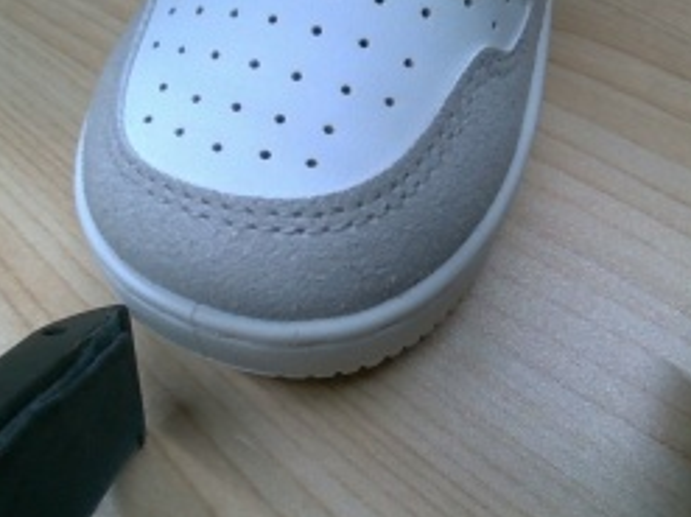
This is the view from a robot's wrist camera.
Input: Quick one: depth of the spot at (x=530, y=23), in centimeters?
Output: Around 10.2 cm.
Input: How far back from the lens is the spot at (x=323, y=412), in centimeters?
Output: Depth: 10.4 cm.
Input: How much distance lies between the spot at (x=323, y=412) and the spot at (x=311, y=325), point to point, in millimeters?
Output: It comes to 25 mm.
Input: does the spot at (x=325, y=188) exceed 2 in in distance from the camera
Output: Yes
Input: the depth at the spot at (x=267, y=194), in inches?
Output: The camera is 3.3 in from the spot at (x=267, y=194).
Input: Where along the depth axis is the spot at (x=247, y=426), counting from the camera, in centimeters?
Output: The spot at (x=247, y=426) sits about 10.4 cm away.
